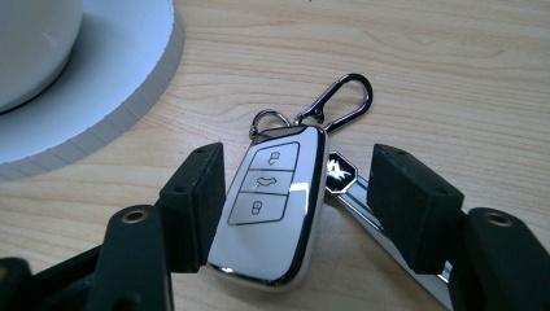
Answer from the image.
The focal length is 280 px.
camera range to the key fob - 10 centimetres.
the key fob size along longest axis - 6 centimetres.
